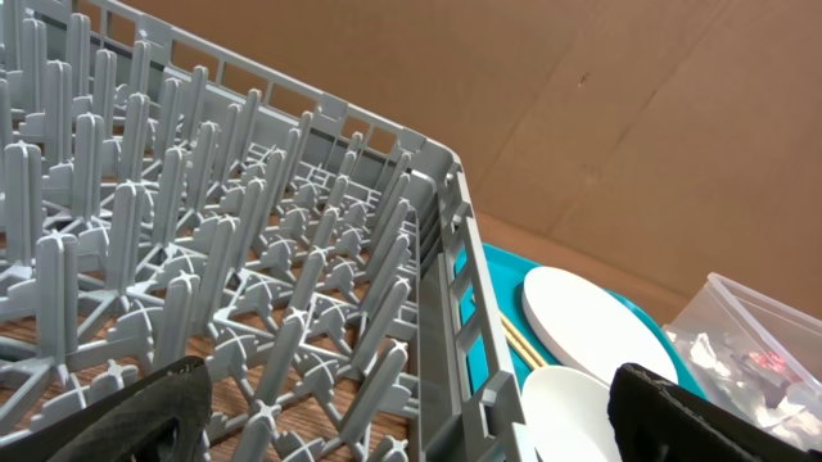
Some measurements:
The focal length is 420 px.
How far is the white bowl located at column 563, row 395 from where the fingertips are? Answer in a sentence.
Distance is 10.9 inches.

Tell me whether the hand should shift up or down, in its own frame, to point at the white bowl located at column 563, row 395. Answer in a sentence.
It's down.

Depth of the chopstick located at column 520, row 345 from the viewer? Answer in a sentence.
It's 15.4 inches away.

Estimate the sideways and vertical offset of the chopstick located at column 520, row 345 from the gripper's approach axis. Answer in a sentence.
The gripper should go 4.0 inches right and 7.7 inches down.

